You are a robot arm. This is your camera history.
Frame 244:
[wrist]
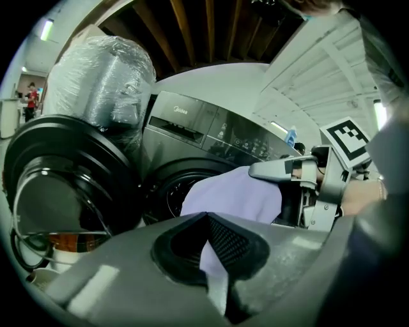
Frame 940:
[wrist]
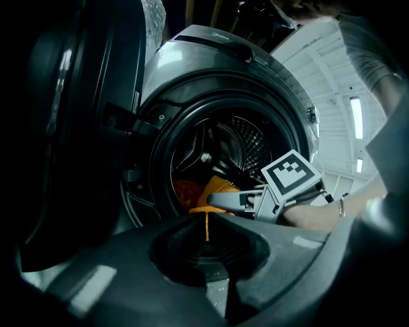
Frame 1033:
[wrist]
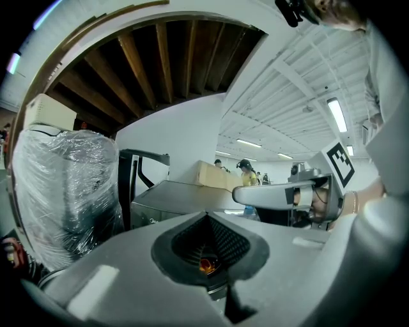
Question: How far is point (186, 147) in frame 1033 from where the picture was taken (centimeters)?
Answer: 139.4

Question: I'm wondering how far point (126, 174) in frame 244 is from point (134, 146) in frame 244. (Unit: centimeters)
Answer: 42.3

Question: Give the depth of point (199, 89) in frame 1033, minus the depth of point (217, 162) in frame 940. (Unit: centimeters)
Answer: 55.6

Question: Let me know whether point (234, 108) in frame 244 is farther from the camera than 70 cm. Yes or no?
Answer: Yes

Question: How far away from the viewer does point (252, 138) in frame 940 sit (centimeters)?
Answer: 49.1

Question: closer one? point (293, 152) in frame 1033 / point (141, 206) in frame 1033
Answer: point (141, 206) in frame 1033

